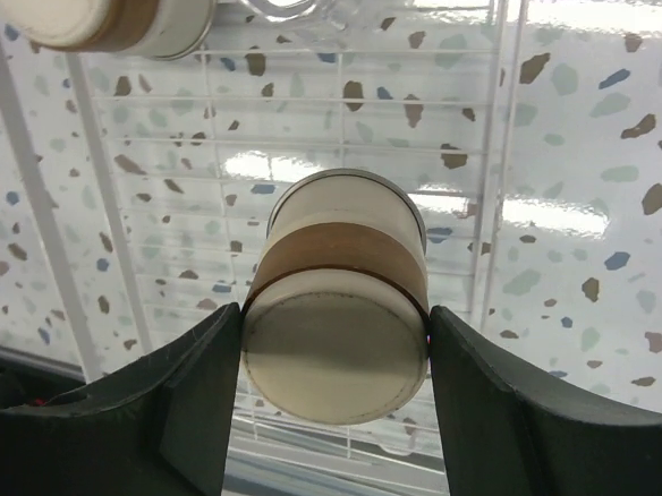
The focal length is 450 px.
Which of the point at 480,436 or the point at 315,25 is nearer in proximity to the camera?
the point at 480,436

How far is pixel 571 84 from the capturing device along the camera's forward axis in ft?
0.87

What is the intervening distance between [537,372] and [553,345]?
28.2 centimetres

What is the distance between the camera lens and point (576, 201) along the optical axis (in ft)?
0.95

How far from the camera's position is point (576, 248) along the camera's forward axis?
301 millimetres

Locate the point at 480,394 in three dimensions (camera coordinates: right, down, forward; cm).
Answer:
(3.1, 3.0, 9.0)

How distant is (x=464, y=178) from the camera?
30.2cm

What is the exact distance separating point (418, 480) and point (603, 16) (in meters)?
0.40

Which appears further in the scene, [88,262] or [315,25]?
[88,262]

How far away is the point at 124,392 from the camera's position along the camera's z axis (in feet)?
0.26

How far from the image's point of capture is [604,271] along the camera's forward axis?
0.30m

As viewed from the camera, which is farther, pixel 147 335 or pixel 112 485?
pixel 147 335

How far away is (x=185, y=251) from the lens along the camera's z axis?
38.5 cm

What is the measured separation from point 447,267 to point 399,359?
0.659 ft

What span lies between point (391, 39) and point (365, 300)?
0.688ft

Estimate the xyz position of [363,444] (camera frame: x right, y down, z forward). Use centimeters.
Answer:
(3.1, 18.9, 42.0)

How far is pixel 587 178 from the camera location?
282 millimetres
